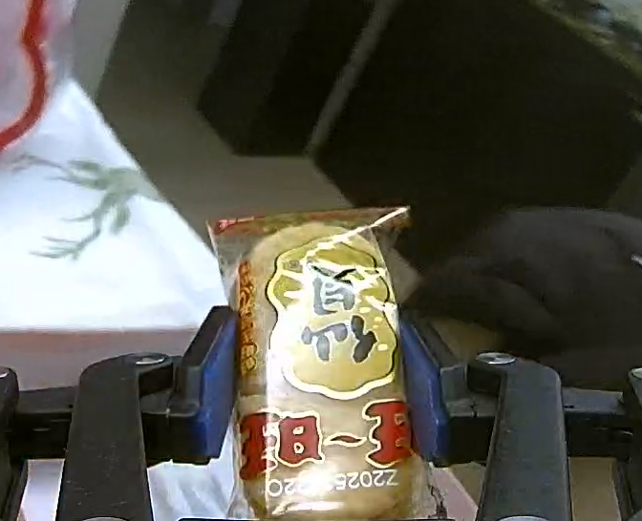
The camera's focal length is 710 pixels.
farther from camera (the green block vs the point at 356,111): no green block visible
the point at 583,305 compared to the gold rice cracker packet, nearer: gold rice cracker packet
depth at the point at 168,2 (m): 3.1
